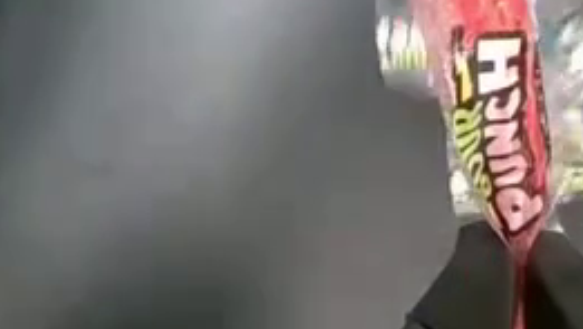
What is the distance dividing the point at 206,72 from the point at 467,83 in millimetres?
114

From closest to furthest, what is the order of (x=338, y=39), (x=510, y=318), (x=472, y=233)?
(x=510, y=318)
(x=472, y=233)
(x=338, y=39)

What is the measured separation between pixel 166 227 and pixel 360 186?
0.056 meters

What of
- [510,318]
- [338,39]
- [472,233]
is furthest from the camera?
[338,39]

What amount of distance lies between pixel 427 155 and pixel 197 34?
2.67 inches

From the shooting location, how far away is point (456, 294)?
0.258 feet

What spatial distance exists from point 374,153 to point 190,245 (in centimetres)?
5.9

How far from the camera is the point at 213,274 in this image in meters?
0.218

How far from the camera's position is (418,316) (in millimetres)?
75

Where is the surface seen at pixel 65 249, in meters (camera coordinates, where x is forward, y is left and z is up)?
(0.224, 0.062, -0.024)

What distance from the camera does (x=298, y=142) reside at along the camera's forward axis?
20.0 centimetres

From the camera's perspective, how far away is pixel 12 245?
8.94 inches

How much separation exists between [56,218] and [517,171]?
0.524 ft

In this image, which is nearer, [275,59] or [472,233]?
[472,233]

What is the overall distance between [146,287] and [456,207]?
93 millimetres

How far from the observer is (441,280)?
83 mm

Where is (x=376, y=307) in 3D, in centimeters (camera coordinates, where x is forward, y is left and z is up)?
(21.3, -2.5, -4.2)

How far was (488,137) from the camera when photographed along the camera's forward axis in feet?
0.307

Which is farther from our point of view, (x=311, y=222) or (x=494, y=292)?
(x=311, y=222)

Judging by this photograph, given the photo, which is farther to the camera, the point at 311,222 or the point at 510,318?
the point at 311,222

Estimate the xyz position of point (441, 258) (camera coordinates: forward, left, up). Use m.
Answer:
(0.203, -0.043, -0.027)

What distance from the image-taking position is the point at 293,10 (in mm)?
188

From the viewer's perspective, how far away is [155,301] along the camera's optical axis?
0.737 feet
